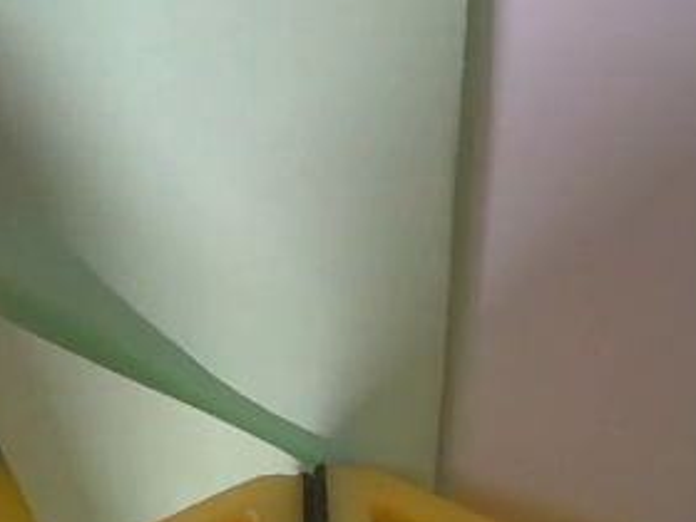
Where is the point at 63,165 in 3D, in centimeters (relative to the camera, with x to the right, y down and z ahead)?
(-3.7, -1.2, 12.5)

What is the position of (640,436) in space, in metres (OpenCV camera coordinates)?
(0.023, 0.014, 0.082)

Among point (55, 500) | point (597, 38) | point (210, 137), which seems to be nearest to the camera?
point (597, 38)

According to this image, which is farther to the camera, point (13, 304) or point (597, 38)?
point (13, 304)

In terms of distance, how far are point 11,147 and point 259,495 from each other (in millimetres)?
70

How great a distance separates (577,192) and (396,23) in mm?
23

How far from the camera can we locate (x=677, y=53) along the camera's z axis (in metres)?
0.07

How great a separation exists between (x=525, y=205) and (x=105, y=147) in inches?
2.26

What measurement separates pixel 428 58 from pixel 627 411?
3.4cm

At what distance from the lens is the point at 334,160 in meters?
0.10

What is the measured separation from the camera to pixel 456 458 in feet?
0.31

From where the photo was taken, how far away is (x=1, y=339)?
13.6cm

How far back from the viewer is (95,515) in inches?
5.06

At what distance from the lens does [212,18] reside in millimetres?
103

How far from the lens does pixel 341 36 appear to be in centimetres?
9.3

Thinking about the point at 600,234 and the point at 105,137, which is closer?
the point at 600,234

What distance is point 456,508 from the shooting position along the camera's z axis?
8.1 centimetres

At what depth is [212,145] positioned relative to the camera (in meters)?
0.11

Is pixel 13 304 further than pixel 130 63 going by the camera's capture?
Yes

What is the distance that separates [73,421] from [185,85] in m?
0.05

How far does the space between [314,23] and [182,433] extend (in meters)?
0.05

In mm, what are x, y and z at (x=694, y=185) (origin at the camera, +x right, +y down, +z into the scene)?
(26, -6, 75)

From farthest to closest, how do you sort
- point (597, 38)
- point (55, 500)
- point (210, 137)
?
point (55, 500) → point (210, 137) → point (597, 38)
